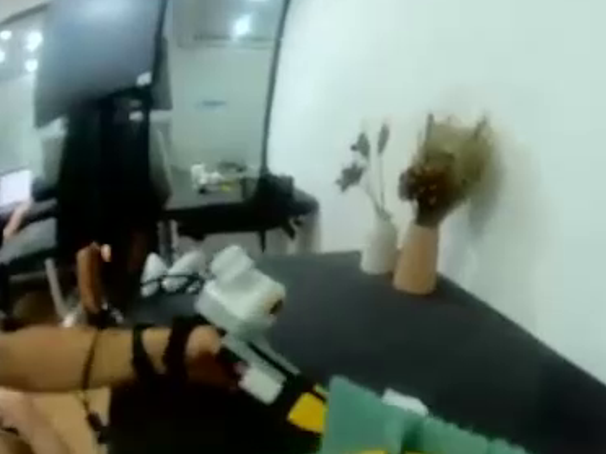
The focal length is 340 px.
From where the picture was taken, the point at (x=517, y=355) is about 43 cm away.
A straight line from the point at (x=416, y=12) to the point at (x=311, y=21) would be 105 cm long.
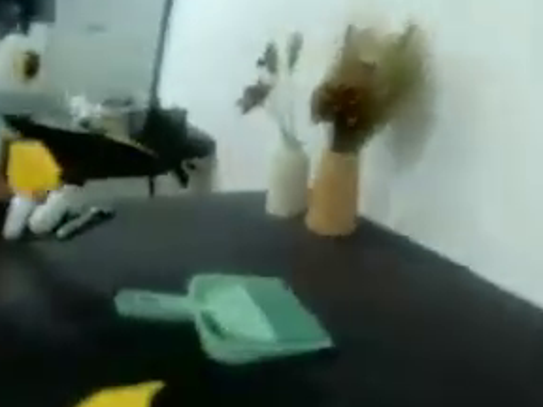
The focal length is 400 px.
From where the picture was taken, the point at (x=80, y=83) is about 218 cm away.
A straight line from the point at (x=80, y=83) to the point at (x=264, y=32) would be 160 cm long.
